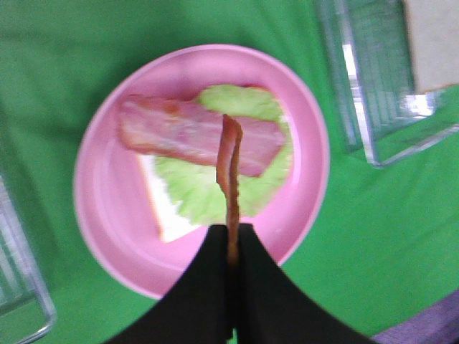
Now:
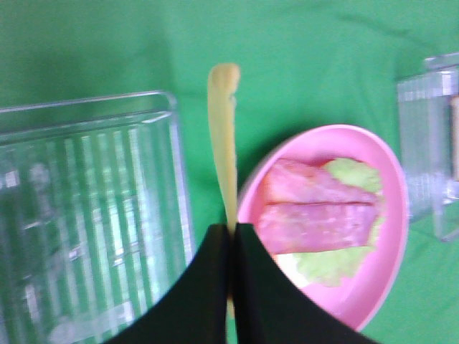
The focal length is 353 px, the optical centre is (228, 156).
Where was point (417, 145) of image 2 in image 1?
[352, 56]
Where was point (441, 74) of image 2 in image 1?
out of view
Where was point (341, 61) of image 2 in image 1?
out of view
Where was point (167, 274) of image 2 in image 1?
[27, 231]
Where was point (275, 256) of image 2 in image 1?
[150, 202]
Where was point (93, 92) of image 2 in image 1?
out of view
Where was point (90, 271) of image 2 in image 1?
out of view
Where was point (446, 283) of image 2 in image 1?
[418, 212]
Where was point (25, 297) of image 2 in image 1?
out of view
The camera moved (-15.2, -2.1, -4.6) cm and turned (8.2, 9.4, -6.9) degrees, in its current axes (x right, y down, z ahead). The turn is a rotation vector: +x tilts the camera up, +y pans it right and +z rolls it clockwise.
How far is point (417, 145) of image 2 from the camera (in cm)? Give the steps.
In image 1: (352, 56)
Lens distortion: small
With the camera's turn undone = (352, 56) rotated by (-8.2, -9.4, 6.9) degrees = (295, 123)
Disparity in x = 295 − 417 = -122 px
Pixels from centre = 295 − 228 = 67 px
Depth = (focal length × move right − pixels from centre × move ahead) ÷ disparity = (353 × (-15.2) − 67 × (-4.6)) ÷ (-122) = (-5365.6 − (-308.2)) ÷ (-122) = -5057.4 ÷ (-122) = 41.5 cm
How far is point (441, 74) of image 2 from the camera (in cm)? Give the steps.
In image 1: out of view, so can't triangulate
Estimated depth ≈ 43.2 cm
